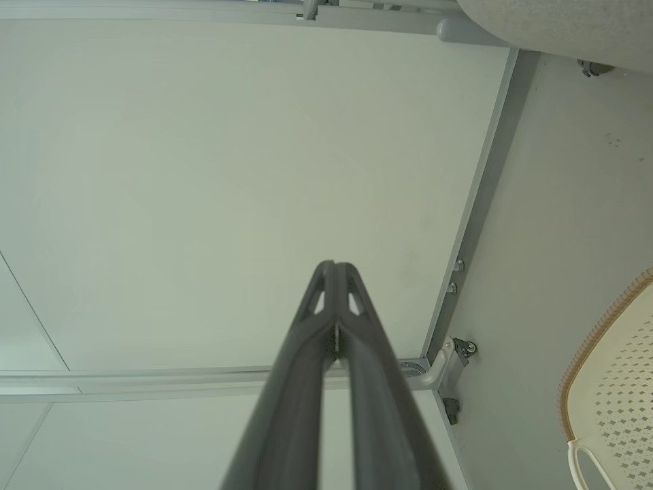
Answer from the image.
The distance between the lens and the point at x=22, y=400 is 92.1 centimeters.
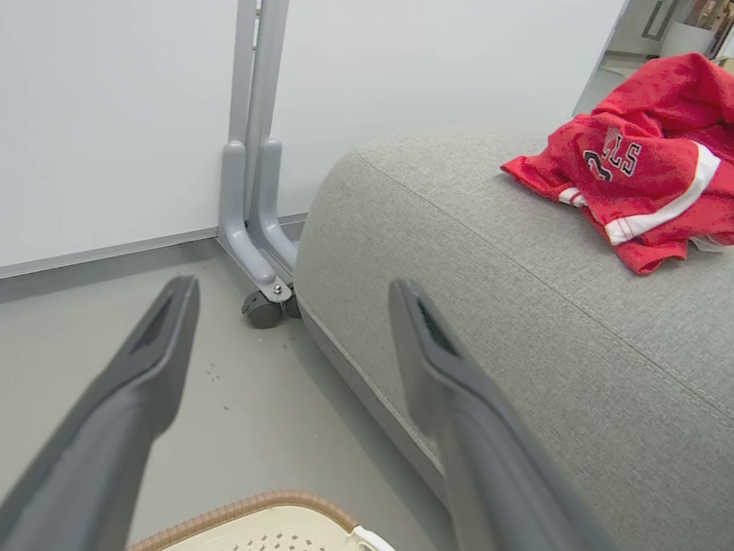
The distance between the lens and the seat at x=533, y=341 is 40.3 centimeters.
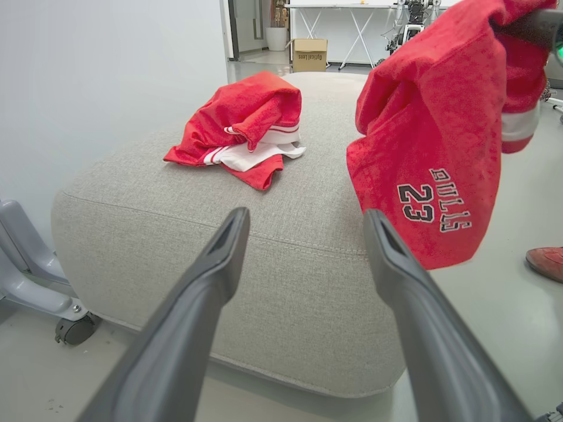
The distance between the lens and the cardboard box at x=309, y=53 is 308.1 centimeters.
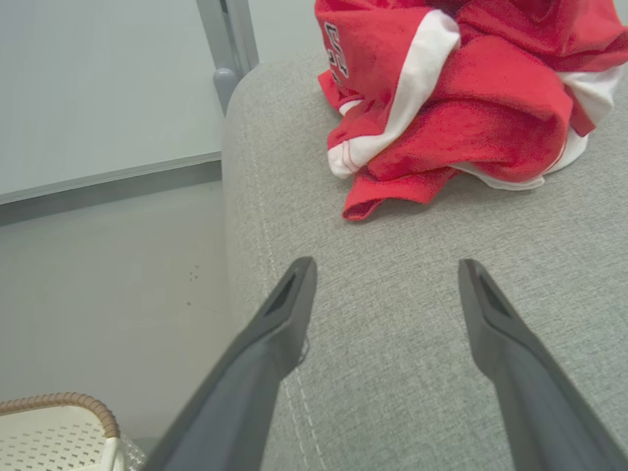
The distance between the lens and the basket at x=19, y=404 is 35.9 centimeters.
